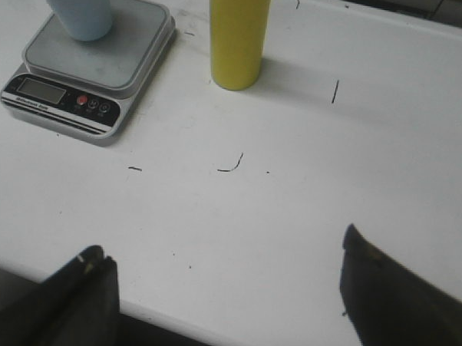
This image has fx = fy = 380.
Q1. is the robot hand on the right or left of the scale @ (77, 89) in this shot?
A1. right

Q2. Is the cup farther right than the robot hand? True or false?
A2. true

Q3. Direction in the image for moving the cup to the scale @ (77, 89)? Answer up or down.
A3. down

